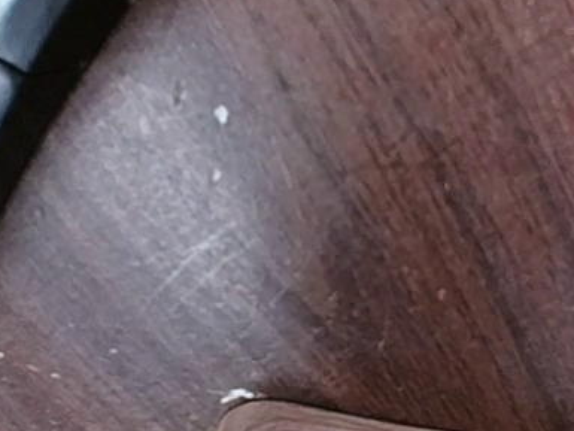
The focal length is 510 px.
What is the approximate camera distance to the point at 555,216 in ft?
0.20

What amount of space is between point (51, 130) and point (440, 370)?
0.07 meters

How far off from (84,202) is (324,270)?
39 millimetres

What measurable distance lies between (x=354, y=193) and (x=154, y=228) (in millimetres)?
30

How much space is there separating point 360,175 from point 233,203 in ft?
0.06

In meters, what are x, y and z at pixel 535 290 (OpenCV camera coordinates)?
(0.036, 0.011, 0.067)

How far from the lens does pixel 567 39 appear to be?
5.3 centimetres

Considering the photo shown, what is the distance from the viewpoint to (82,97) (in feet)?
0.23

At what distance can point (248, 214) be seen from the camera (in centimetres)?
7.1

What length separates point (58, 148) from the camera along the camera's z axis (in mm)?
73

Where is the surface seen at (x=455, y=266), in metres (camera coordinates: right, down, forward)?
(0.023, 0.007, 0.068)

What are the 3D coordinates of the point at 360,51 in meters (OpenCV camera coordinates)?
(0.009, -0.020, 0.059)

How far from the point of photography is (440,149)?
0.203 feet

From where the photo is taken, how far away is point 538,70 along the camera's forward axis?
0.06m

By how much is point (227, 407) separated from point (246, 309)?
0.91 inches

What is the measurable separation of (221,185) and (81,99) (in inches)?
0.97

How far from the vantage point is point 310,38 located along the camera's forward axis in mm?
60

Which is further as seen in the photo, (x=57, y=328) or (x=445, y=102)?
(x=57, y=328)

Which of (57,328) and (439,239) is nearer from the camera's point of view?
(439,239)

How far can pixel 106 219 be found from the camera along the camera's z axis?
0.08 metres

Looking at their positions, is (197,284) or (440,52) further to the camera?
(197,284)
